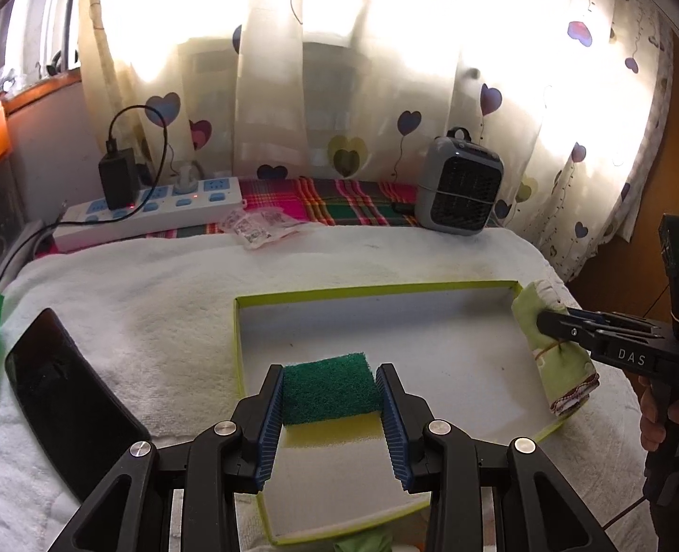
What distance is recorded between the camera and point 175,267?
232 millimetres

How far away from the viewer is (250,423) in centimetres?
7.3

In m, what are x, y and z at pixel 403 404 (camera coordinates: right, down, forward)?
(0.020, 0.040, 0.083)

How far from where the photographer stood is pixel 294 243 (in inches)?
11.44

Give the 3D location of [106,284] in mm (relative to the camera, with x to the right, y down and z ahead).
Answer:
(-210, 3, 202)

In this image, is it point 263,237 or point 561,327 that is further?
point 263,237

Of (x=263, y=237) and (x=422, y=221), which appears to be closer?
(x=263, y=237)

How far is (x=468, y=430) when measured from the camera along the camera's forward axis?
17.2cm

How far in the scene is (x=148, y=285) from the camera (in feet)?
0.701

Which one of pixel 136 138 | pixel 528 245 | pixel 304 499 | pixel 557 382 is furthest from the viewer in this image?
pixel 528 245

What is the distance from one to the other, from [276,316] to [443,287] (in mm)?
141

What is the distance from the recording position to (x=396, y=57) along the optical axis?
31.8cm

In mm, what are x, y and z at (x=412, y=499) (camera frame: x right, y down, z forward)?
(46, 133, 133)

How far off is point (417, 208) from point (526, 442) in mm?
352

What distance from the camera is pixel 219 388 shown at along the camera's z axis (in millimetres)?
167

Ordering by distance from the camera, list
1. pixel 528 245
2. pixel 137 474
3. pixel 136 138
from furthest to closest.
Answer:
pixel 528 245 > pixel 136 138 > pixel 137 474

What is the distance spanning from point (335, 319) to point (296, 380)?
11.1cm

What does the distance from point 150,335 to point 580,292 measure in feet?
3.635

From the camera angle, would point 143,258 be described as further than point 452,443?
Yes

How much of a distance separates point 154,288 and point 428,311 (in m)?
0.239

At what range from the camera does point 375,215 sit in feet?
1.292

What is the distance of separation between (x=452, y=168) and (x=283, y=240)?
0.224 metres

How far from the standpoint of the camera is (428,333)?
0.763 feet
